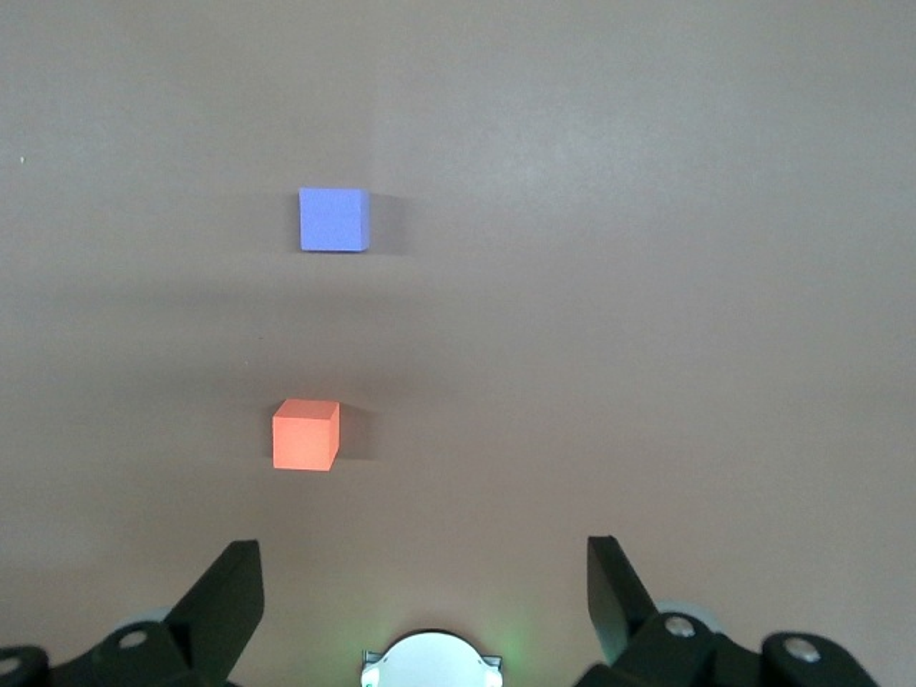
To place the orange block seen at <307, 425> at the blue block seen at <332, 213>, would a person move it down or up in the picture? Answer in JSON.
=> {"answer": "up"}
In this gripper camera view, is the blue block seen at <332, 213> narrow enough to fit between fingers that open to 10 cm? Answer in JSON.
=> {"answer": true}
